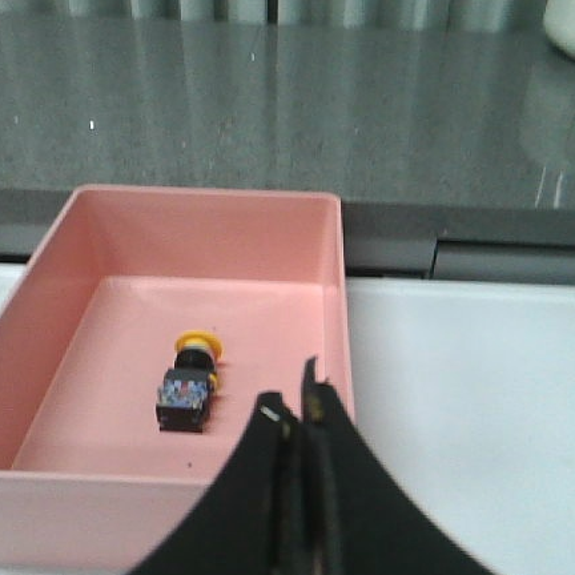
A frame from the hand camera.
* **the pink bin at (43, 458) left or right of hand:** Left
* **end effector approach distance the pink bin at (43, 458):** 11 inches
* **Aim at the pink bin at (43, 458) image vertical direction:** Down
